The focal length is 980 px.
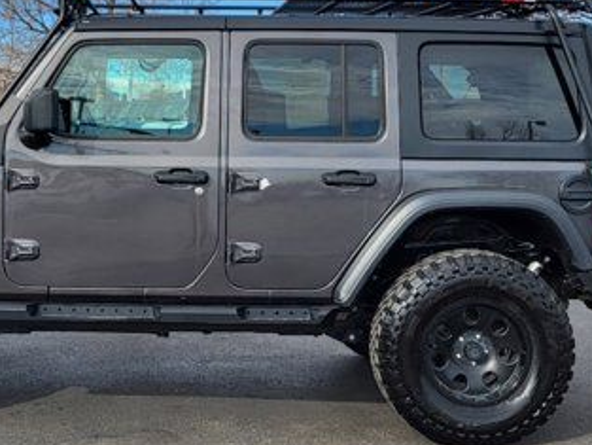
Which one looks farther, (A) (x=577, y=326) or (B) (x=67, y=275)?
(A) (x=577, y=326)

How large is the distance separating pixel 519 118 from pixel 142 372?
2.60 meters

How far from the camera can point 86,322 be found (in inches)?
181

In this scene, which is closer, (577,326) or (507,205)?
(507,205)

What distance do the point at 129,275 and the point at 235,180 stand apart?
68 cm

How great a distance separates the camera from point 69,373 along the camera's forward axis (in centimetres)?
569

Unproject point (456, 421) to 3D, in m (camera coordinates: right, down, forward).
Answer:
(0.74, 0.92, 4.70)

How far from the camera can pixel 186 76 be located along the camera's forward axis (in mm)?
4718

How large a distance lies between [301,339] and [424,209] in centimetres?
243

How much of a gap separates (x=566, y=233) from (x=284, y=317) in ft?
4.54

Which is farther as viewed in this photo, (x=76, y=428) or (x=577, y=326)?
(x=577, y=326)

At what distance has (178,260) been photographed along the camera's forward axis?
4.62m

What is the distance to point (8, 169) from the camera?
14.8ft

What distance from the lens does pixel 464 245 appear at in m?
5.06

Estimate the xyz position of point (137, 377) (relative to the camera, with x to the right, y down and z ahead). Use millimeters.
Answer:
(-927, 906, 5683)

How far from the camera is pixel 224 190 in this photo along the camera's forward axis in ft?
15.1

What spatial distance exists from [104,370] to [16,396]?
2.32 feet

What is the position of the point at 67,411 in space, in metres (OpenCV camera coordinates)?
(-1.18, 0.98, 4.99)

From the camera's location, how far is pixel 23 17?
30.1 metres

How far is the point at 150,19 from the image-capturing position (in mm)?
4733

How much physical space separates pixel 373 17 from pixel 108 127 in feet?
4.62
